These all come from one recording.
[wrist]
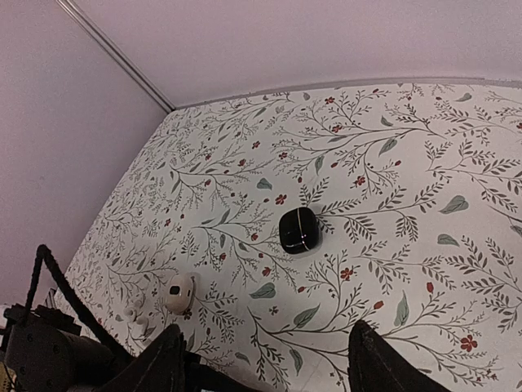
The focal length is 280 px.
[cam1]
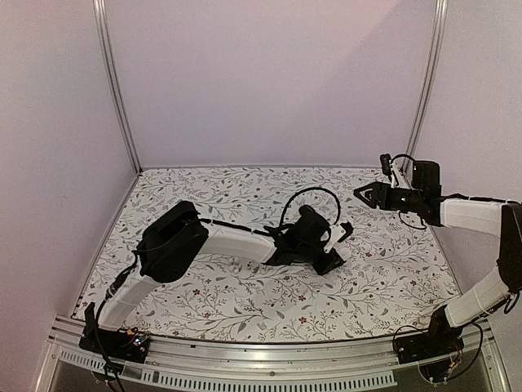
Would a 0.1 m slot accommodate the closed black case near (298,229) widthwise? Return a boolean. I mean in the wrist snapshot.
true
